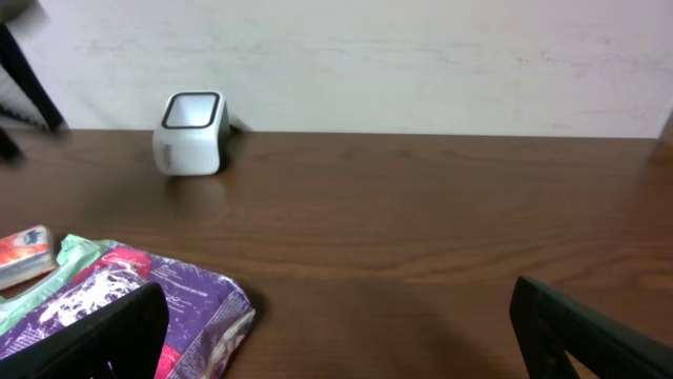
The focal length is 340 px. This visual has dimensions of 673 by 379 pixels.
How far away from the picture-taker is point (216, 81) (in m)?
0.568

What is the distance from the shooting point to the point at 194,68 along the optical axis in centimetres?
55.9

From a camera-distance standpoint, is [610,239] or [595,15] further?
[595,15]

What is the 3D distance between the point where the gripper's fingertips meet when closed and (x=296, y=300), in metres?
0.212

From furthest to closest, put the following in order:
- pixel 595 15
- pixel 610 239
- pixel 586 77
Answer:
pixel 586 77, pixel 595 15, pixel 610 239

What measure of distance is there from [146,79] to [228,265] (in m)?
0.412

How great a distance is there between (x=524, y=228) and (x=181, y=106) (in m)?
0.475

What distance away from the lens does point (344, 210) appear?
40.9 centimetres

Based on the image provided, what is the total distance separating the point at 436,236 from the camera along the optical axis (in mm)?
367

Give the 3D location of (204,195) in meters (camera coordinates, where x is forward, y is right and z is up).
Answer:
(0.437, -0.165, -0.009)

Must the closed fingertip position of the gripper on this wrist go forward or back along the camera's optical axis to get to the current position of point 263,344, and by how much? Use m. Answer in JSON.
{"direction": "forward", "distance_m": 0.165}

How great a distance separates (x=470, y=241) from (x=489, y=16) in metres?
0.356

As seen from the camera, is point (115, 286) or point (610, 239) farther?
point (610, 239)

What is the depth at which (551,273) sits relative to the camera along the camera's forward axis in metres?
0.320

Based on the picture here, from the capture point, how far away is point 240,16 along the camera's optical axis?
0.515 meters

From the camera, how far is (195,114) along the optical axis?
0.484m

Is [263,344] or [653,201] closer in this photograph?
[263,344]

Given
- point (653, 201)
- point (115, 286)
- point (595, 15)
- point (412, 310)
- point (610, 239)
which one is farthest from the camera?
point (595, 15)

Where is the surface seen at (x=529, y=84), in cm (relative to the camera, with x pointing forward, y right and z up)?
(55.4, 32.0, 16.9)

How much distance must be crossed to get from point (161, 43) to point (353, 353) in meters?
0.538

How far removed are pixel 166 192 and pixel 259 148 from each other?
6.30 inches

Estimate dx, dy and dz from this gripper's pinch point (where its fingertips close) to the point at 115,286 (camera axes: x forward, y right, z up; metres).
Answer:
(0.115, -0.135, -0.026)

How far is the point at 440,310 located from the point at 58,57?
685 mm

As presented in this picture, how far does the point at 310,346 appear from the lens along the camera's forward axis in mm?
258

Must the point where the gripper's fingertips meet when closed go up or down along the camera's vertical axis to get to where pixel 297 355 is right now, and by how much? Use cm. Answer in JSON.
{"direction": "down", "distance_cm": 8.9}

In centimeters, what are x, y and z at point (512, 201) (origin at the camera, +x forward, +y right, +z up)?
(42.2, 22.3, -1.7)

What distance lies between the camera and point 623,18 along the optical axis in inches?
19.71
